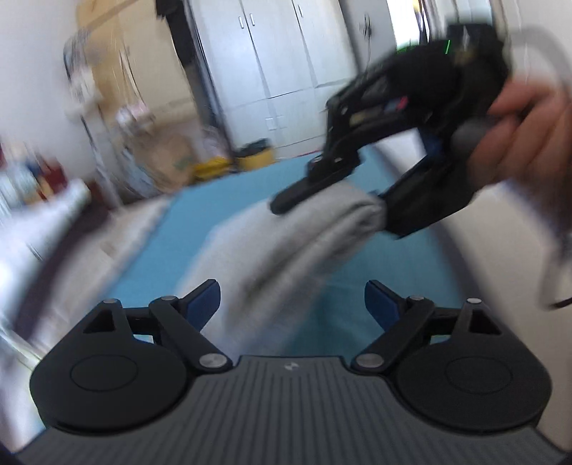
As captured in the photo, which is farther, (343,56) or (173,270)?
(343,56)

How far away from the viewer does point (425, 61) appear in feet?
0.37

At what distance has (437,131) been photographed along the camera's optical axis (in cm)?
13.2

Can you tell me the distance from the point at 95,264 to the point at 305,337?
1.277 ft

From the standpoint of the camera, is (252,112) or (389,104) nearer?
(389,104)

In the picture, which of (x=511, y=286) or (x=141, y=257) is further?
(x=141, y=257)

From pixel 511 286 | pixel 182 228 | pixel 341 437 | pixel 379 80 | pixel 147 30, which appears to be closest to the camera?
pixel 341 437

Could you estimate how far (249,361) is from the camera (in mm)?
61

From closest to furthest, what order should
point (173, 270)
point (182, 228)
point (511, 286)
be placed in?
point (511, 286)
point (173, 270)
point (182, 228)

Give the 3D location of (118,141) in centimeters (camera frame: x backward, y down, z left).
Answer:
(-139.8, -52.0, 110.0)

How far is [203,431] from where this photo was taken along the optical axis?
0.04m

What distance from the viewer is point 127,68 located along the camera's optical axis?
4.793 ft

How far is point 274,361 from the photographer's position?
0.06 meters

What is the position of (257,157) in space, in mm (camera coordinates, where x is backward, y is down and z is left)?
(-1594, -393, 201)

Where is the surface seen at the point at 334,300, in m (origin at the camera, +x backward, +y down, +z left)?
(-0.273, 0.083, -0.046)

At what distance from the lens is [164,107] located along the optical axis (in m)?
1.68

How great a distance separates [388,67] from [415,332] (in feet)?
0.43

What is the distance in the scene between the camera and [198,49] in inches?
52.75

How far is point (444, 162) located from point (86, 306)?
0.45 m

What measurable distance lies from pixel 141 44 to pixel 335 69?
1.46 meters

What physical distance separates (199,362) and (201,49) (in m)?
1.85

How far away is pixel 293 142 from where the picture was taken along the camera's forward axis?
1.91 m

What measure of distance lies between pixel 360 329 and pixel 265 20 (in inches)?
75.00
